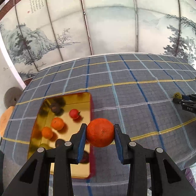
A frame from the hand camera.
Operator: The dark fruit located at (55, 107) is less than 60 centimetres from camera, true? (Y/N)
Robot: Y.
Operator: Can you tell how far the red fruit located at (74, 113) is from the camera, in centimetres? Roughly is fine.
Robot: 26 centimetres.
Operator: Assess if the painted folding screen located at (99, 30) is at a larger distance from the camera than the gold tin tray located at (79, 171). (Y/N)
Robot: Y.
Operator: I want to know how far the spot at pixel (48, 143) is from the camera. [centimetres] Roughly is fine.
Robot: 23 centimetres.
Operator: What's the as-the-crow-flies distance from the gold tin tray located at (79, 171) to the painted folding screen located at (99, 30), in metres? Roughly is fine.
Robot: 1.02 metres.
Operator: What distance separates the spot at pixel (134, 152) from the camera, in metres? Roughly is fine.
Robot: 0.06 metres.
